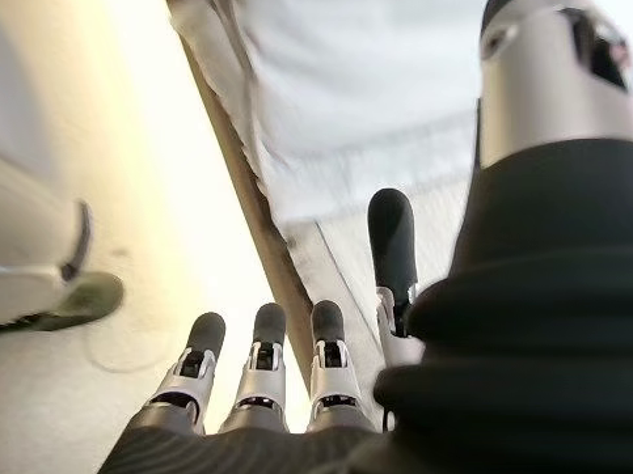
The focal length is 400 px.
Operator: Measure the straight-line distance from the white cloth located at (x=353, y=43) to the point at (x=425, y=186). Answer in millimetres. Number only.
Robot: 145
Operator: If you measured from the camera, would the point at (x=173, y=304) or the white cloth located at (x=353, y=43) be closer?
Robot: white cloth located at (x=353, y=43)
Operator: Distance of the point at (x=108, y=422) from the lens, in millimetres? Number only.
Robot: 511
